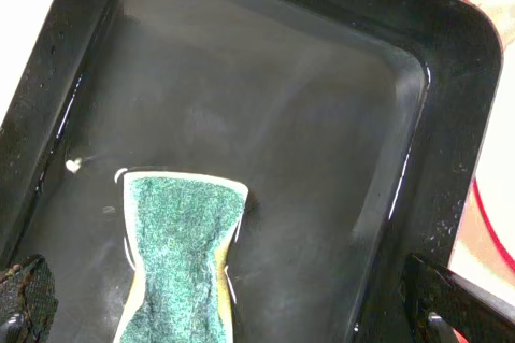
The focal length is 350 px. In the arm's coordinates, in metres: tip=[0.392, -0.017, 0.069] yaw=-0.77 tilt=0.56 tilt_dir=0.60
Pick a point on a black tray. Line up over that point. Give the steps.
Black tray: pixel (289, 73)
Spot straight below the gripper: (209, 242)
Offset right in the picture ≈ 0.043 m
Offset up in the picture ≈ 0.082 m
Picture right, in the arm's axes = (cos(yaw), sin(yaw)) = (cos(-0.77), sin(-0.77)) = (0.718, -0.696)
Picture up, in the arm's axes = (-sin(yaw), cos(yaw)) = (0.696, 0.718)
Move = offset right * picture right + offset up * picture up = 0.043 * (0.718, -0.696) + 0.082 * (0.696, 0.718) = (0.088, 0.029) m
Goal = tip + move = (0.392, -0.017) + (0.088, 0.029) = (0.480, 0.012) m
Distance to move = sqrt(0.088^2 + 0.029^2) = 0.093 m
Lined up already (within 0.02 m)? 0.093 >= 0.02, so no
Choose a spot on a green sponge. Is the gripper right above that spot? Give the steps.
Green sponge: pixel (182, 206)
Spot straight below the gripper: (209, 242)
Offset right in the picture ≈ -0.011 m
Offset up in the picture ≈ 0.014 m
Picture right, in the arm's axes = (cos(yaw), sin(yaw)) = (cos(-0.77), sin(-0.77)) = (0.718, -0.696)
Picture up, in the arm's axes = (-sin(yaw), cos(yaw)) = (0.696, 0.718)
Move = offset right * picture right + offset up * picture up = -0.011 * (0.718, -0.696) + 0.014 * (0.696, 0.718) = (0.002, 0.018) m
Goal = tip + move = (0.392, -0.017) + (0.002, 0.018) = (0.394, 0.001) m
Distance to move = sqrt(0.002^2 + 0.018^2) = 0.018 m
Lined up (within 0.02 m)? 0.018 < 0.02, so yes
